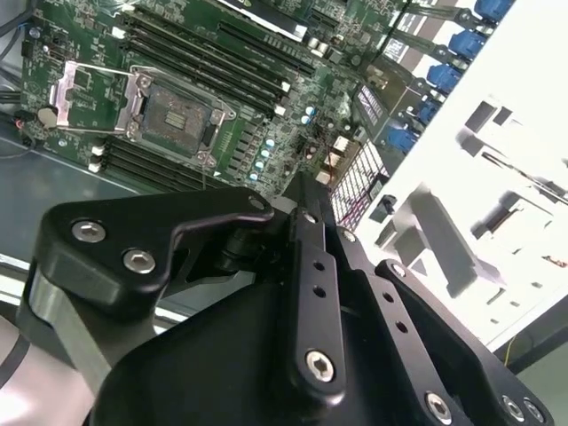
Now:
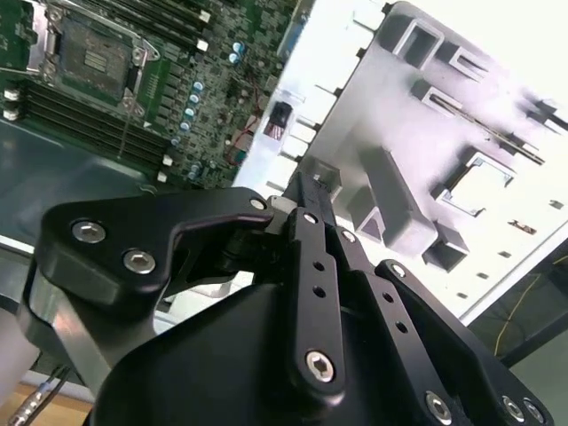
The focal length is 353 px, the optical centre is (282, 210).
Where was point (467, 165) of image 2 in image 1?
[509, 210]
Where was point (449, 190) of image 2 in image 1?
[491, 231]
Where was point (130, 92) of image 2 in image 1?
[205, 147]
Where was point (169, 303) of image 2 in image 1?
hidden
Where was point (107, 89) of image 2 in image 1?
[184, 143]
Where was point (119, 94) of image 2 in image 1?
[194, 148]
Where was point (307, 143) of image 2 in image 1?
[361, 188]
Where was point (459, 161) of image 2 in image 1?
[501, 206]
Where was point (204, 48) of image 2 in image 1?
[282, 113]
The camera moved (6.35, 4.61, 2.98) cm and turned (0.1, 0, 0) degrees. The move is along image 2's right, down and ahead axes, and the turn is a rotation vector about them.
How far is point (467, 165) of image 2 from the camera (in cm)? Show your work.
Match in image 1: (509, 210)
Lens distortion: small
Corrected for the turn = (509, 210) rotated by (-0.1, 0, 0) degrees = (509, 211)
Shift in y = 211 − 165 = 46 px
Pixels from centre = 211 − 210 = 1 px
Depth = (focal length × move down − pixels from centre × move ahead) / shift = (353 × 4.61 − 1 × 2.98) / 46 = (1627.33 − 2.98) / 46 = 1624.35 / 46 = 35.3 cm
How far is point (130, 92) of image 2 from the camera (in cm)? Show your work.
Match in image 1: (205, 147)
Lens distortion: small
Corrected for the turn = (205, 147) rotated by (-0.1, 0, 0) degrees = (205, 148)
Shift in x = 205 − 130 = 75 px
Pixels from centre = 205 − 282 = -77 px
Depth = (focal length × move right − pixels from centre × move ahead) / shift = (353 × 6.35 − (-77) × 2.98) / 75 = (2241.55 − (-229.46)) / 75 = 2471.01 / 75 = 32.9 cm
